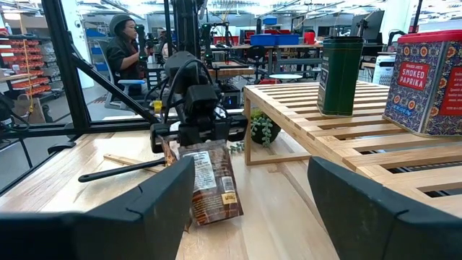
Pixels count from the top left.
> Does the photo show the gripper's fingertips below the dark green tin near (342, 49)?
Yes.
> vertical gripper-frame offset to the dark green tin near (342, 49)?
Up: 0.050 m.
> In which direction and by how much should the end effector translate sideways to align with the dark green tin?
Right: 0.096 m.
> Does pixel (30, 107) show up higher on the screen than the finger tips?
Yes.
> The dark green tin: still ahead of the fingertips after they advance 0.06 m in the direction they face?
Yes.
